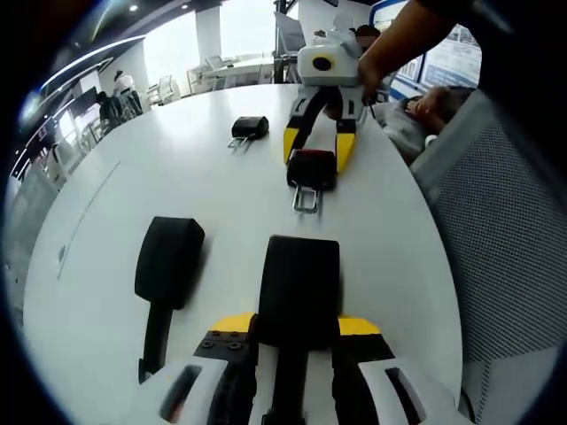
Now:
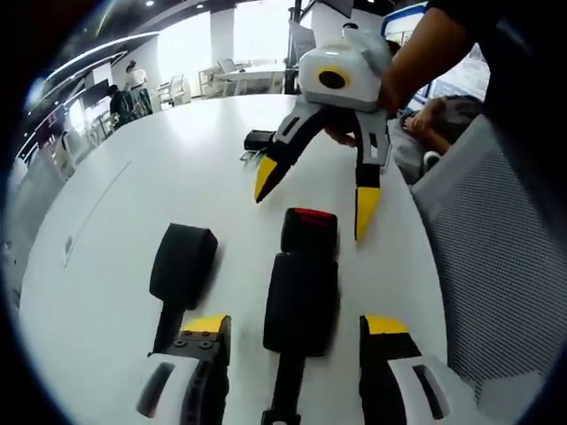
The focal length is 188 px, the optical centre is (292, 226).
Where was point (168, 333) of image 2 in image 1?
[161, 335]
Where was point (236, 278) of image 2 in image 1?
[228, 269]
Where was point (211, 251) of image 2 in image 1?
[197, 243]
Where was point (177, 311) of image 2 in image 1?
[167, 311]
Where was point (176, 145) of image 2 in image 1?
[165, 141]
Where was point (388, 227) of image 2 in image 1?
[389, 206]
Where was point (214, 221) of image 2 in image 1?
[202, 213]
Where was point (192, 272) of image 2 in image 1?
[179, 265]
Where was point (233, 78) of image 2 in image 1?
[222, 74]
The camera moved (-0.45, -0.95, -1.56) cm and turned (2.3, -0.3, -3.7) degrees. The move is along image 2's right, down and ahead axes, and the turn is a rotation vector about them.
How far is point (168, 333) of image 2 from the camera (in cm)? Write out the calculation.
Same point in image 1: (161, 335)
Lens distortion: too large to triangulate
Depth by eye ≈ 11.8 cm
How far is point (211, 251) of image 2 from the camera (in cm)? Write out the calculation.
Same point in image 1: (197, 243)
Lens distortion: too large to triangulate
Depth by eye ≈ 16.1 cm
